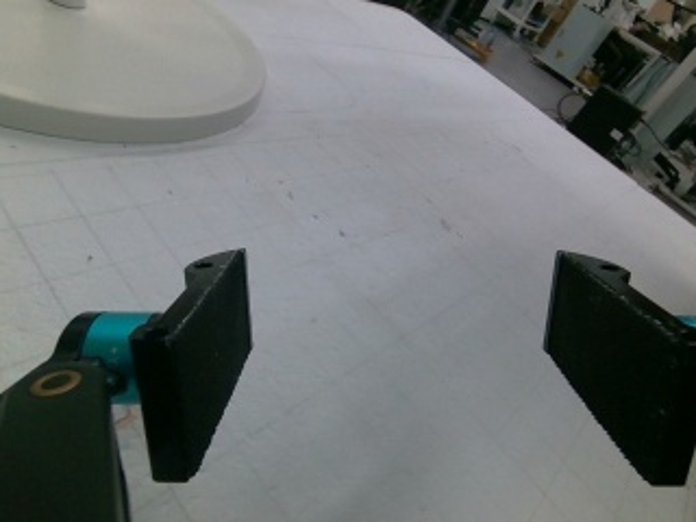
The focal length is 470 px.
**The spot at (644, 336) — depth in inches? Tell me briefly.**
The spot at (644, 336) lies at roughly 3.0 in from the camera.

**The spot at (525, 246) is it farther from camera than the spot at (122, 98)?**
Yes.

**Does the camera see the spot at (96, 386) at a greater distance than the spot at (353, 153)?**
No.

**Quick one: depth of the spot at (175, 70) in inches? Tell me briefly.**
From the viewpoint of this photo, the spot at (175, 70) is 9.4 in away.

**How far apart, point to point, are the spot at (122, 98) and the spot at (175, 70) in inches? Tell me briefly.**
The 3D distance between the spot at (122, 98) and the spot at (175, 70) comes to 1.8 in.

